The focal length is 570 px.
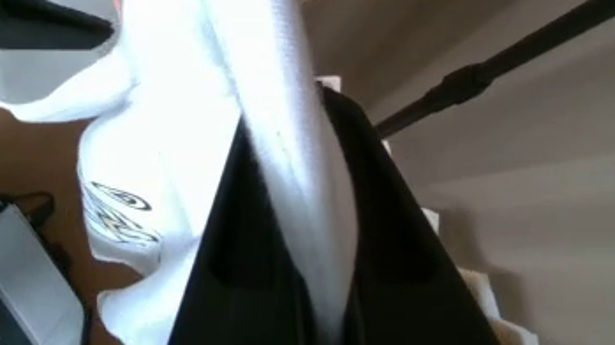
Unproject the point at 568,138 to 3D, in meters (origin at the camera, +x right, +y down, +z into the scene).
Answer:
(0.383, -0.053, 0.870)

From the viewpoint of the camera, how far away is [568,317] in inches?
46.58

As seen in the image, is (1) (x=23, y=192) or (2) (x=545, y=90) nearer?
(2) (x=545, y=90)

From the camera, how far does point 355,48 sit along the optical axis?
116.7cm

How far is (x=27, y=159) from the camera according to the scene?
1230 mm

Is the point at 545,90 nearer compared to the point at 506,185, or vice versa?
the point at 545,90

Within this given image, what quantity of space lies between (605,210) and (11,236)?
3.315 ft

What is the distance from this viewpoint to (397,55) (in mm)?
1071

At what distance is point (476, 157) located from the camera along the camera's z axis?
1.097m

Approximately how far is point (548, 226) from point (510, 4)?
0.445 m

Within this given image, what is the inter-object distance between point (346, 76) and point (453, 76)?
70.5cm

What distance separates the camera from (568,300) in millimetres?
1142

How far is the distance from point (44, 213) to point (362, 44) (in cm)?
72.3

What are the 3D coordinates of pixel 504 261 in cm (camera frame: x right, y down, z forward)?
(41.3, 18.5, 125.5)

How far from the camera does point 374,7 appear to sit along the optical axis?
3.334 ft

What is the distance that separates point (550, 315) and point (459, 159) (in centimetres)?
39.1

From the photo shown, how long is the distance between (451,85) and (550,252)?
0.618m

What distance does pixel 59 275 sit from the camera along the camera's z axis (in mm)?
1038

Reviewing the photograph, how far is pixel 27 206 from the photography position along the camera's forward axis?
1.113m

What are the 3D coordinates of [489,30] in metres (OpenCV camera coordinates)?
(0.263, -0.208, 0.839)
